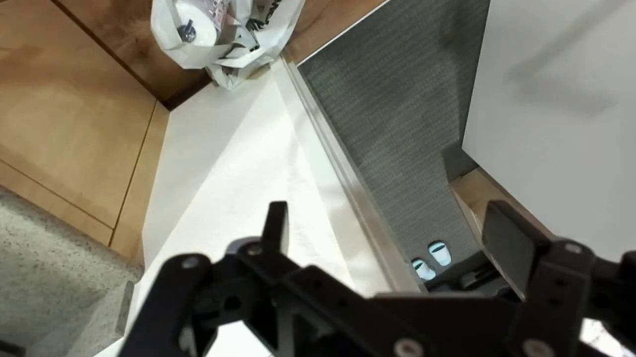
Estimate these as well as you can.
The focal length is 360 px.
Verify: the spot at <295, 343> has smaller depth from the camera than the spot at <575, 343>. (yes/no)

no

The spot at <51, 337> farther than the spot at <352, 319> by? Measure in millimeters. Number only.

609

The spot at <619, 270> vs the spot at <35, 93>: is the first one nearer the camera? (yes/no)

yes

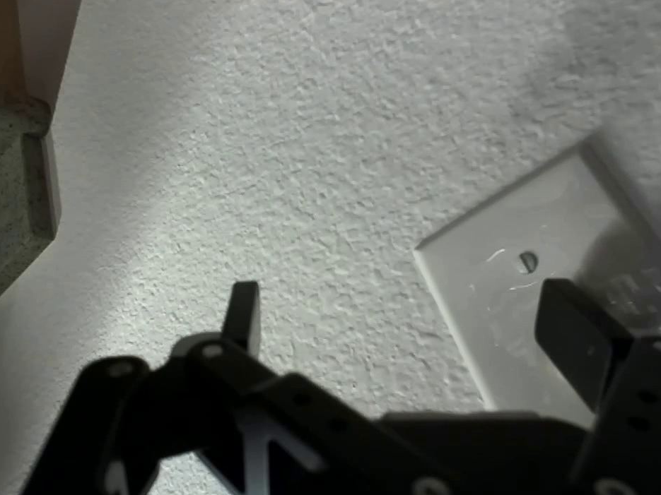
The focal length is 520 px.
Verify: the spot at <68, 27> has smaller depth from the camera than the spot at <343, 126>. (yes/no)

no

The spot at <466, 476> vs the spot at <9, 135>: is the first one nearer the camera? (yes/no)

yes

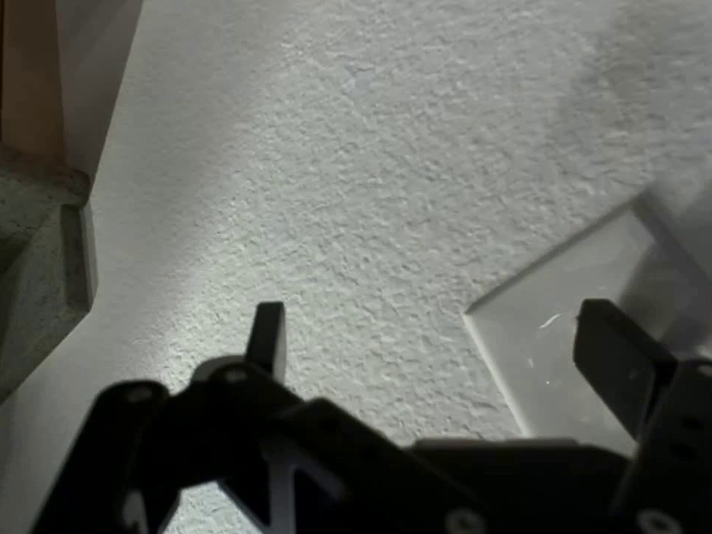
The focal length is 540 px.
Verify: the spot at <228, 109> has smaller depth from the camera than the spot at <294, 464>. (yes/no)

no

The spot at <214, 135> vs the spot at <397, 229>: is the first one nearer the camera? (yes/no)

no

